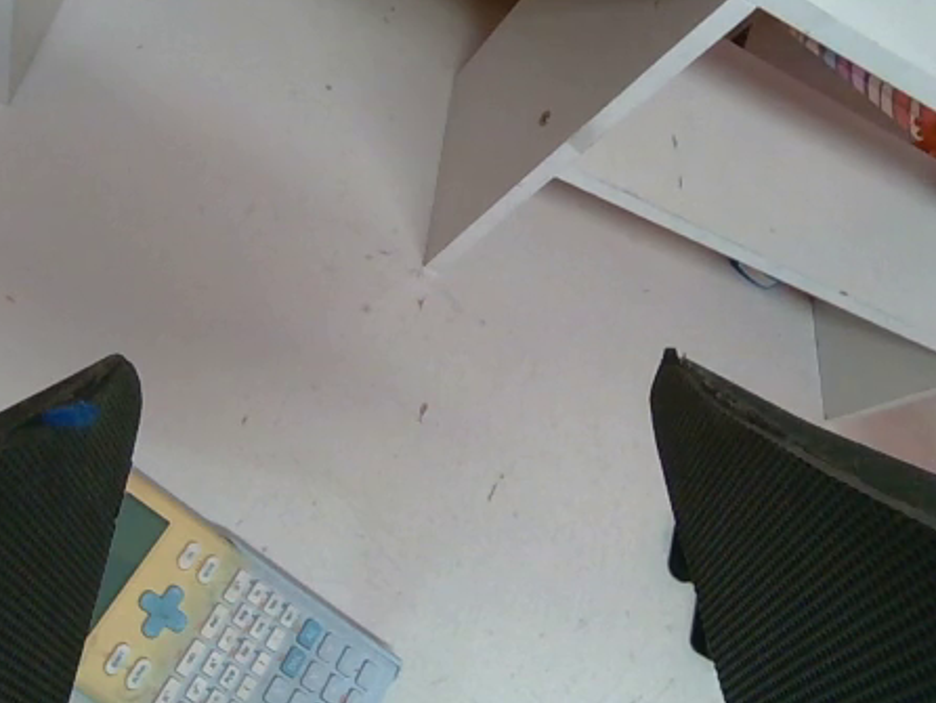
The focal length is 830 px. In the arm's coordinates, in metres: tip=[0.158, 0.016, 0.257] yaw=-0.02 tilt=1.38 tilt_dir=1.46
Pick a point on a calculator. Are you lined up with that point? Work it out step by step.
Calculator: at (215, 657)
Spot straight below the gripper: (148, 557)
Offset right in the image ≈ 0.031 m
Offset up in the image ≈ -0.037 m
Image right, in the arm's axes = (cos(yaw), sin(yaw)) = (cos(-0.02), sin(-0.02)) = (1.000, -0.020)
Image up, in the arm's axes = (-sin(yaw), cos(yaw)) = (0.020, 1.000)
Move = offset right * image right + offset up * image up = 0.031 * (1.000, -0.020) + (-0.037) * (0.020, 1.000) = (0.030, -0.038) m
New position = tip + move = (0.158, 0.016) + (0.030, -0.038) = (0.188, -0.022) m
Length of the move = sqrt(0.030^2 + (-0.038)^2) = 0.048 m
Lined up (within 0.02 m)? 0.048 >= 0.02, so no
